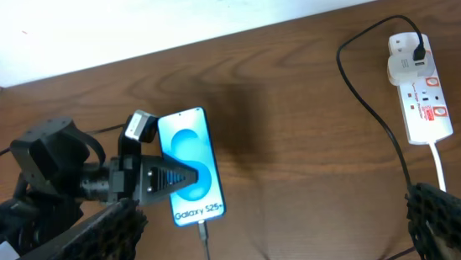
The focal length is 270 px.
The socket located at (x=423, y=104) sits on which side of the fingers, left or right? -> right
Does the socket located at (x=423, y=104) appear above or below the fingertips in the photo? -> above
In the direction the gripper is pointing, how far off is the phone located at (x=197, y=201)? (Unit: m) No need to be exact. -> 0.22 m
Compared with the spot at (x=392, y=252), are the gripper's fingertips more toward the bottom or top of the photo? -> top
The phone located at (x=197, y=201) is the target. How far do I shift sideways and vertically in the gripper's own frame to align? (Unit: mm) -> 94 mm left, 192 mm down
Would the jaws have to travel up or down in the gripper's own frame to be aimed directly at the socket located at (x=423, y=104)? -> down
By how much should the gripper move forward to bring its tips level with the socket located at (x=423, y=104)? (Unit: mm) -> 348 mm
